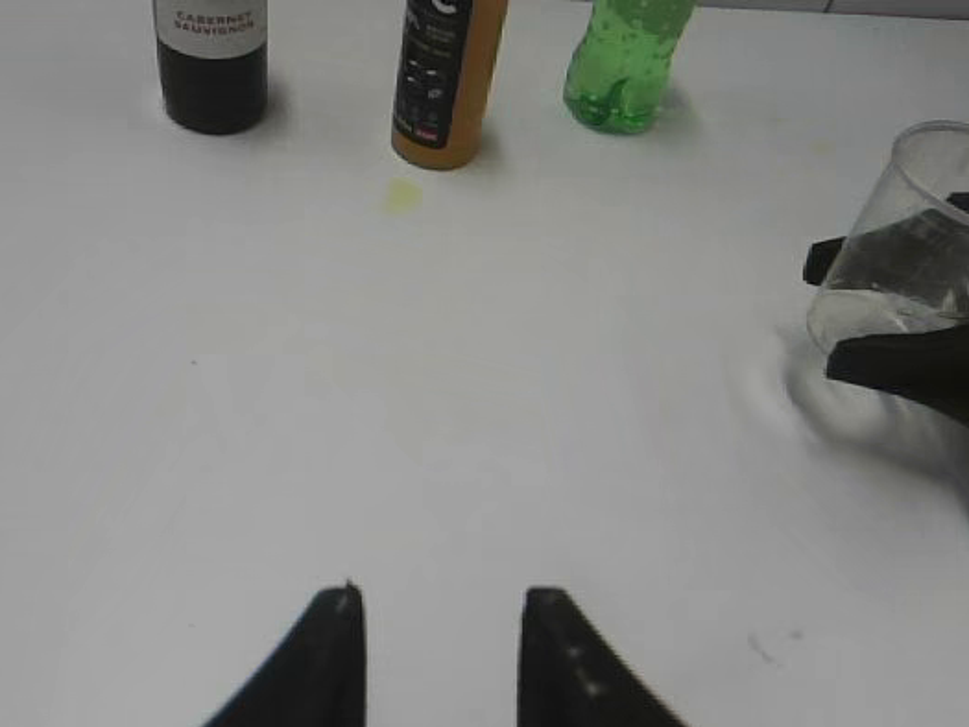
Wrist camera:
which way to nudge the arm for the cup at x=920, y=248, left or right
Use a full sentence. Answer: In the photo, the cup at x=920, y=248 is found to the right of the gripper.
By how much should the gripper move forward to bring its tips level with the cup at x=920, y=248 (cm)? Use a full sentence. Answer: Along where the gripper points, the separation between its tips and the cup at x=920, y=248 is 26.4 centimeters.
Estimate the vertical offset, in the tool frame, from the end-effector axis to the cup at x=920, y=248. Report lengths in cm. Use a full sentence. Answer: According to the wrist camera, the cup at x=920, y=248 sits relative to the claw's center line at 0.7 centimeters up.
